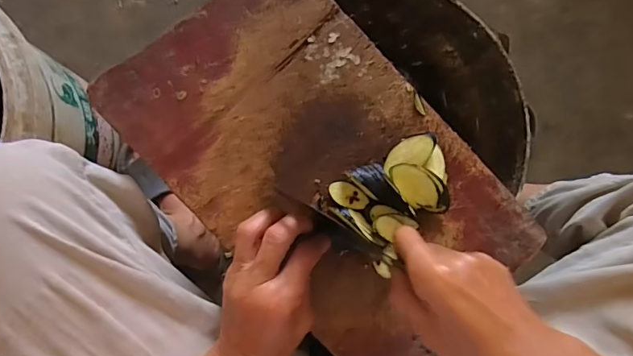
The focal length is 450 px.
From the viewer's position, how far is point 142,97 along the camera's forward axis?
0.376 m

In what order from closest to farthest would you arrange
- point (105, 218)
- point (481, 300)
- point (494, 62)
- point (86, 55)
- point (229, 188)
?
point (481, 300) → point (105, 218) → point (229, 188) → point (494, 62) → point (86, 55)

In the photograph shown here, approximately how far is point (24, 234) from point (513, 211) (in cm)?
38.1

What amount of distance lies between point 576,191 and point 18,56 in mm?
583

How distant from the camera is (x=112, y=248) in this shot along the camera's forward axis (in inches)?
13.14

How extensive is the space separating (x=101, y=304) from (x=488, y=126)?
0.400 meters

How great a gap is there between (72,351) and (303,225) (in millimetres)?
179

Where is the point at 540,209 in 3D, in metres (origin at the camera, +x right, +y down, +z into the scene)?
(0.272, 0.038, 0.546)

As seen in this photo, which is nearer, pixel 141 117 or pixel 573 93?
pixel 141 117

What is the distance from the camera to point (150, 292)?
1.128 feet

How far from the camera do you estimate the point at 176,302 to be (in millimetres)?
362

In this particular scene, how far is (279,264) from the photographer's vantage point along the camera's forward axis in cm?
33.1

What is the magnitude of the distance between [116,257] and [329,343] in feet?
0.614

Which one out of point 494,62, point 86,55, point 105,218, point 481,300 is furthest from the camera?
point 86,55

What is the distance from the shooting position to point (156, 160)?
1.229ft

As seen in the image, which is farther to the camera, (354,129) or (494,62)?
(494,62)

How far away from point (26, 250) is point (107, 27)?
21.81 inches

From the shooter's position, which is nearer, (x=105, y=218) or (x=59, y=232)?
(x=59, y=232)

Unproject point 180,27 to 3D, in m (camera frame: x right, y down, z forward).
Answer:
(-0.113, -0.125, 0.381)

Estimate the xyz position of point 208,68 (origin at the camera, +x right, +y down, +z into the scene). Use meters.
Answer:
(-0.091, -0.091, 0.383)

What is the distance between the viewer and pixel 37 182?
30.5 cm

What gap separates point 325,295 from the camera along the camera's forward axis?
39.2cm

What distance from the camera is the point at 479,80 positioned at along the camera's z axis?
1.550 ft
